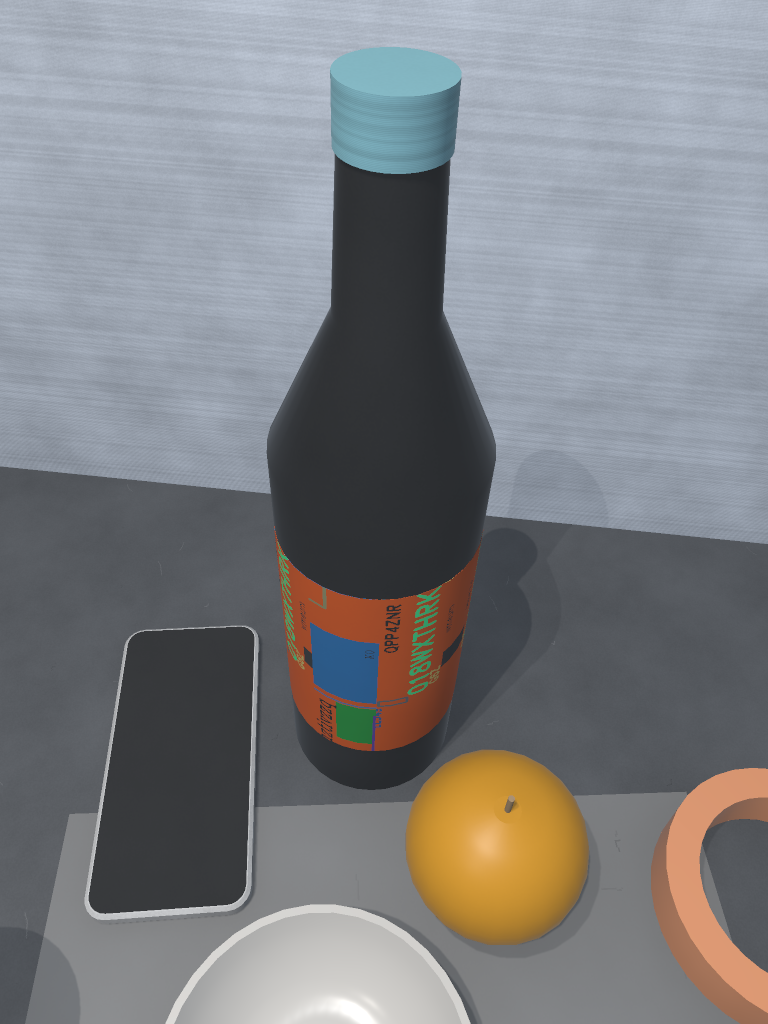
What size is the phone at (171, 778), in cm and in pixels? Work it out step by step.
True size ≈ 14.1 cm
Endpoints: (168, 918), (176, 628)
Size in pixels = √((176 − 168)² + (918 − 628)²) = 290 px
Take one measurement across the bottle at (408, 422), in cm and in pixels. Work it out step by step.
True size ≈ 6.8 cm
Endpoints: (283, 401), (493, 437)
Size in pixels = √((493 − 283)² + (437 − 401)²) = 213 px
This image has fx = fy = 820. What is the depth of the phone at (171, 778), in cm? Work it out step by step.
Depth = focal length × true size ÷ size in pixels = 820 × 14.1 ÷ 290 = 39.9 cm
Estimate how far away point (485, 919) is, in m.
0.301
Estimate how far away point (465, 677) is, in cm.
42.5
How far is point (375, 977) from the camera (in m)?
0.320
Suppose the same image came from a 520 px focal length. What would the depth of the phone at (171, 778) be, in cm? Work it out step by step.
Depth = focal length × true size ÷ size in pixels = 520 × 14.1 ÷ 290 = 25.3 cm
